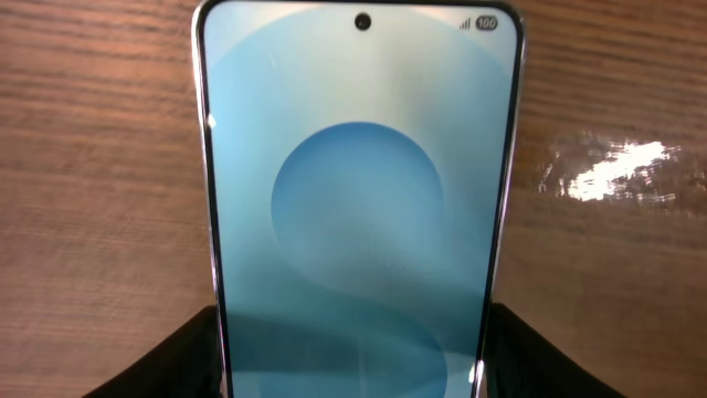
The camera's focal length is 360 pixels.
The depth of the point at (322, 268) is 0.08 meters.
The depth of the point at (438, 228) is 0.08 meters.
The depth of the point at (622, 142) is 0.09 meters.
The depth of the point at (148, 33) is 0.08 meters.
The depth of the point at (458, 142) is 0.08 meters.
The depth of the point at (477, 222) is 0.08 meters.
